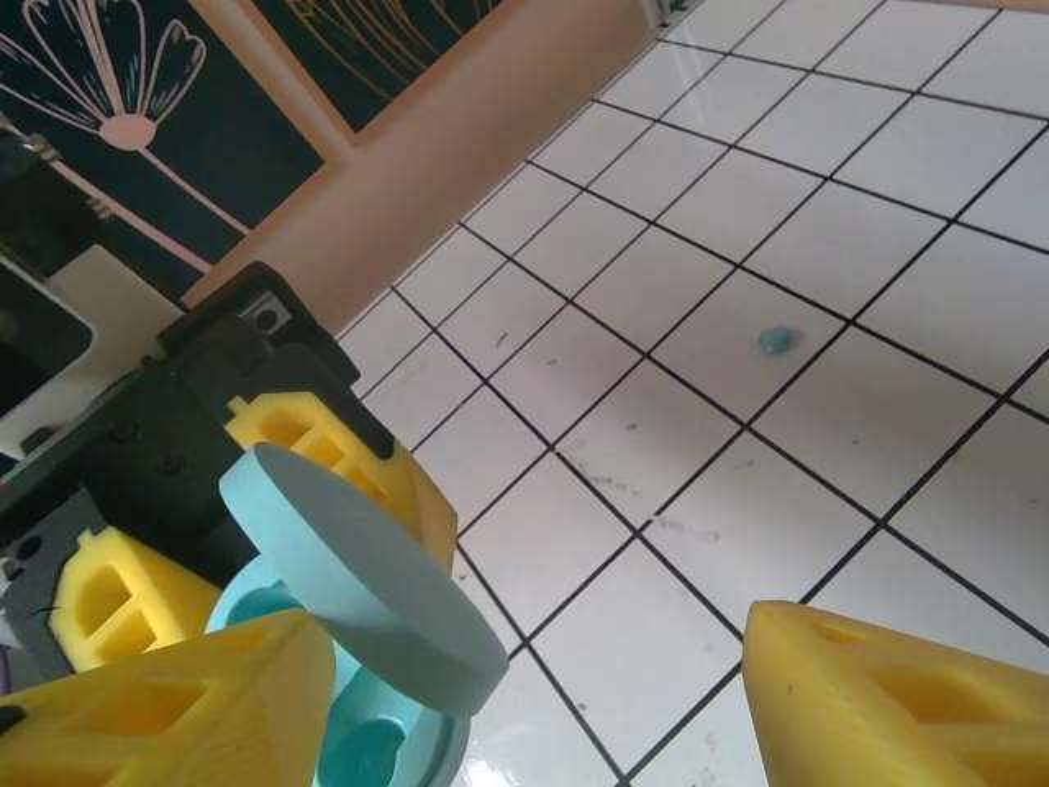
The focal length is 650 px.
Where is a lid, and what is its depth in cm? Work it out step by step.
Location: (345, 558)
Endpoints: (242, 457), (484, 700)
Span in pixels = √((484 - 242)² + (700 - 457)²) = 343 px
Real span ≈ 5.2 cm
Depth = focal length × real span / span in pixels = 650 × 5.2 / 343 = 9.9 cm
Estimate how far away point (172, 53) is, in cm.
55.4
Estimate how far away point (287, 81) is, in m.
0.613
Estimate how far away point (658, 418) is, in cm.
45.9
